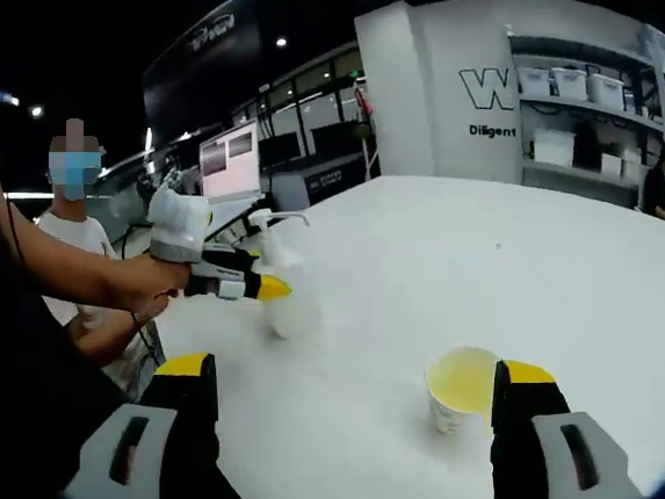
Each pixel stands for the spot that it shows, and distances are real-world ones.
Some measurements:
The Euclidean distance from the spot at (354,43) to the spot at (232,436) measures 4.03 m.
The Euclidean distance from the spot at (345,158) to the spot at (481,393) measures 2.74 m.
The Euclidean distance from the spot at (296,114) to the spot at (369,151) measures 2.24 m.
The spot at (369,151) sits 2.78 m from the camera.
